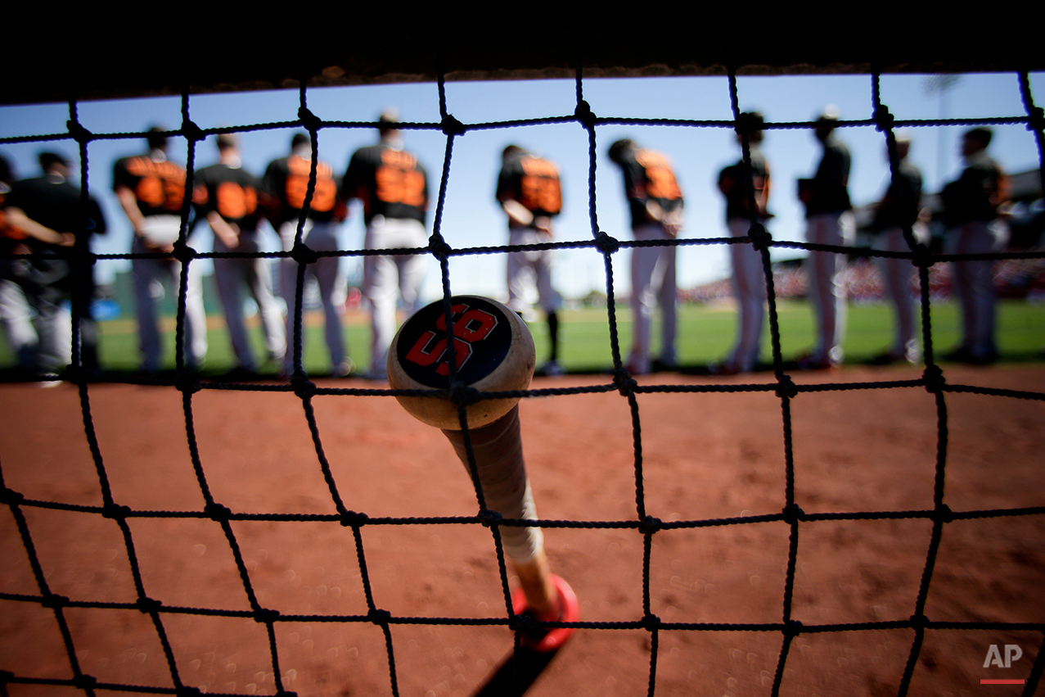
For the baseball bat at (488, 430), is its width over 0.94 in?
yes
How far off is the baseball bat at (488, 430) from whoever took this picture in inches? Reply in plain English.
The image puts the baseball bat at (488, 430) at a depth of 19.1 in.
